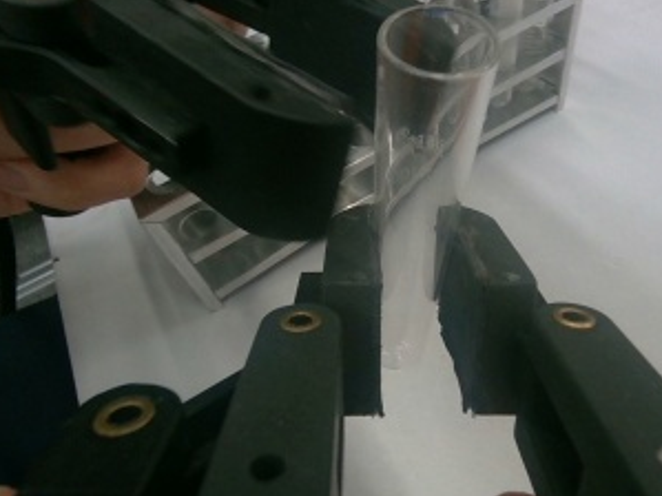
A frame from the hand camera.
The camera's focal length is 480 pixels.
[request] dist pixel (501, 96) to pixel (277, 450), in centimeters? A rough figure will do.
[reply] 26 cm
[request] How far apart, point to point, are pixel (406, 21) and pixel (550, 200), in centimeters? A rough figure will do.
[reply] 20 cm
[request] I want to know how far pixel (184, 375) is from the camera. Report lengths in centimeters. A rough figure will do.
[reply] 23 cm
[request] Pixel (406, 21) or pixel (224, 253): which one is farther away from the camera?
[reply] pixel (224, 253)
[request] Is it pixel (501, 96) or pixel (277, 450) that's closer to the camera?
[reply] pixel (277, 450)
[request] What distance separates pixel (550, 200) from the camera, in centimeters? A rough figure will do.
[reply] 25 cm
[request] What depth does the camera see pixel (353, 195) at, in centimeters? A rough figure will do.
[reply] 25 cm
